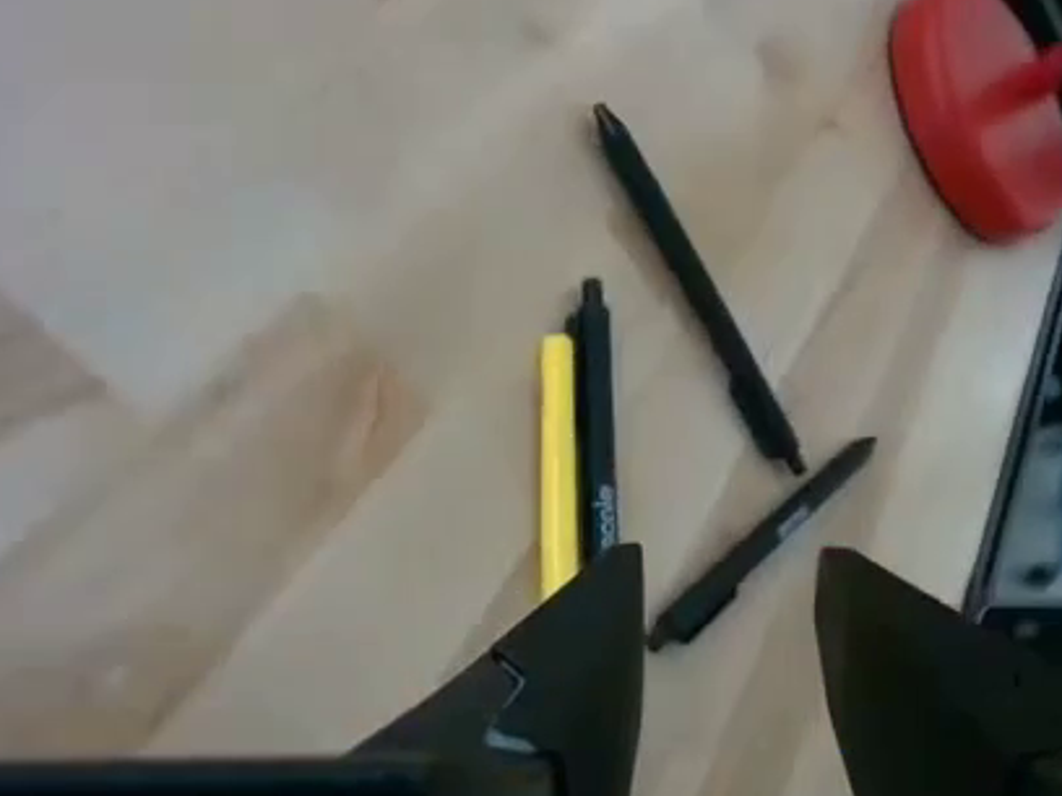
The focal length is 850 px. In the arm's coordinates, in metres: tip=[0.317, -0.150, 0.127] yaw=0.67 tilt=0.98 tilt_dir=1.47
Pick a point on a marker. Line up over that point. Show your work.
Marker: pixel (558, 466)
Where the gripper would land: (325, 623)
Offset right in the picture ≈ 0.056 m
Offset up in the picture ≈ 0.045 m
Picture right, in the arm's axes = (cos(yaw), sin(yaw)) = (cos(0.67), sin(0.67)) = (0.784, 0.621)
Picture up, in the arm's axes = (-sin(yaw), cos(yaw)) = (-0.621, 0.784)
Move = offset right · picture right + offset up · picture up = 0.056 · (0.784, 0.621) + 0.045 · (-0.621, 0.784) = (0.016, 0.070) m
New position = tip + move = (0.317, -0.150) + (0.016, 0.070) = (0.333, -0.080) m
Length of the move = √(0.016² + 0.070²) = 0.072 m
Lined up before moving (within 0.02 m)? 0.072 ≥ 0.02, so no
